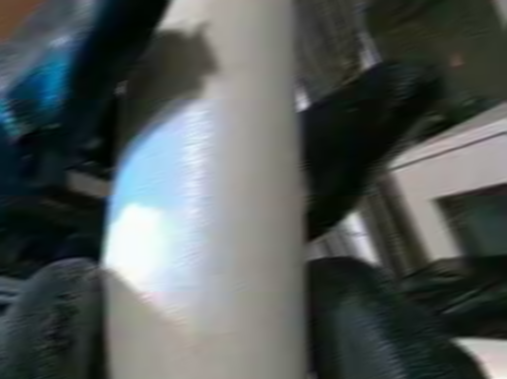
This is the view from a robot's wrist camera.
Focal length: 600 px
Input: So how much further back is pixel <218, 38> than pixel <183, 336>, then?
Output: 1.1 inches.
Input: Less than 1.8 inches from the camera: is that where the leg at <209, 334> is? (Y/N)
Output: N.
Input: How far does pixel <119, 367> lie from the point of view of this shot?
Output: 3.5 inches.
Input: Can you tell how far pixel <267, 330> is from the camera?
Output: 3.7 inches.
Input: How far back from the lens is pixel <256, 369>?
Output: 3.5 inches.
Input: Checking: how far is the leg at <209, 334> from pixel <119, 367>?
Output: 0.6 inches.
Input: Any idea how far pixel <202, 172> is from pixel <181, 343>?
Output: 1.2 inches.
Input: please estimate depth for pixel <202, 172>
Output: 4.1 inches.
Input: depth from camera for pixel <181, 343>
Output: 3.5 inches.
